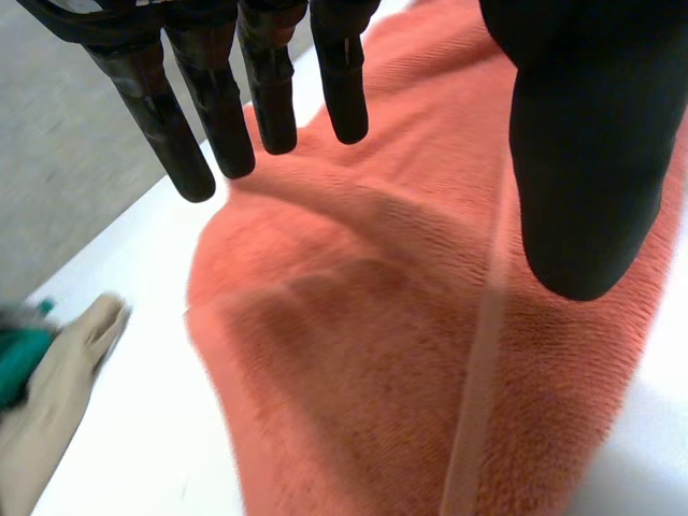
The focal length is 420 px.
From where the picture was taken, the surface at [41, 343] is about 13.1 in away.
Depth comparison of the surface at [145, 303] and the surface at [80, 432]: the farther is the surface at [145, 303].
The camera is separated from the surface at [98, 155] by 24.5 in.
